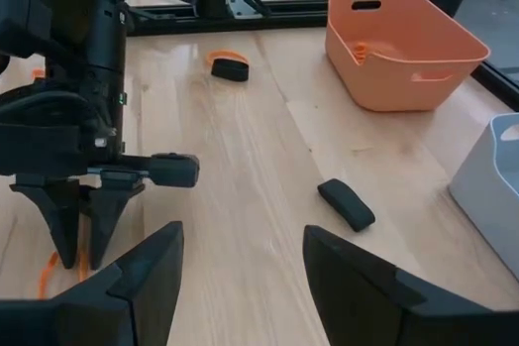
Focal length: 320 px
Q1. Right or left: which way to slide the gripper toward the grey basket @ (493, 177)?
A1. right

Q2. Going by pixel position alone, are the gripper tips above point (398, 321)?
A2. yes

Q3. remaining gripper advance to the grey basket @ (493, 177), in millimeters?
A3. 162

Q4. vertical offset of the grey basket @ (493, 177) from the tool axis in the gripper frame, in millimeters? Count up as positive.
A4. -39

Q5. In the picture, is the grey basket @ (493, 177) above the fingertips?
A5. yes

